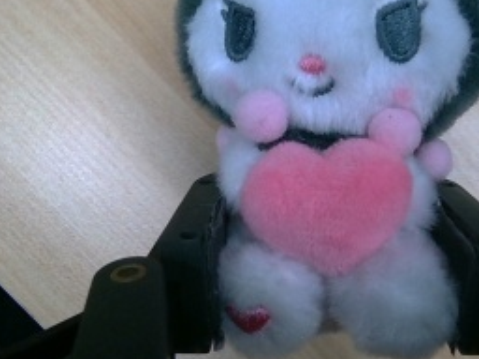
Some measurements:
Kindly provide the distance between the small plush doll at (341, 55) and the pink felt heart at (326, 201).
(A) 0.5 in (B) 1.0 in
(B) 1.0 in
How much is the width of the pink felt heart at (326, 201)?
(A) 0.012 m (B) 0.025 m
(B) 0.025 m
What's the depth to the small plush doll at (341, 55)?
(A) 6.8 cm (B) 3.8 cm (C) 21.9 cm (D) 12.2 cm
(A) 6.8 cm
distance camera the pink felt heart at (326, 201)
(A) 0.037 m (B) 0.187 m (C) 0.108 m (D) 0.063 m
(D) 0.063 m
